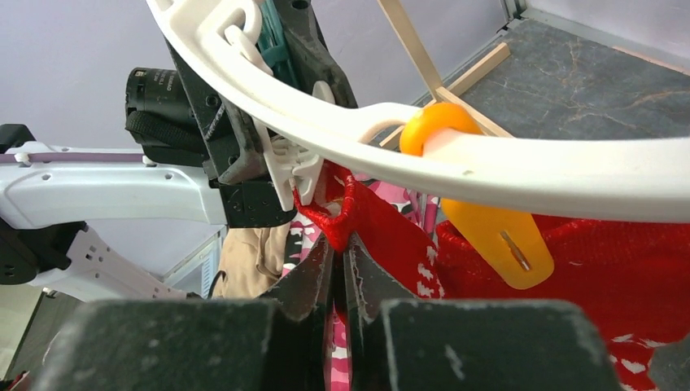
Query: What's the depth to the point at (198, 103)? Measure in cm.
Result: roughly 16.7 centimeters
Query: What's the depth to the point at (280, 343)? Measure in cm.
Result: roughly 4.2 centimeters
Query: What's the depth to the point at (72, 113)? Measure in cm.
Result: roughly 59.6 centimeters
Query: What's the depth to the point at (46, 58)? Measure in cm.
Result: roughly 53.8 centimeters
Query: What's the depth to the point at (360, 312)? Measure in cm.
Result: roughly 6.8 centimeters
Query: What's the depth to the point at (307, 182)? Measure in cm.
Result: roughly 13.8 centimeters
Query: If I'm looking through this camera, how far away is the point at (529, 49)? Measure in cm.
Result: roughly 58.5 centimeters
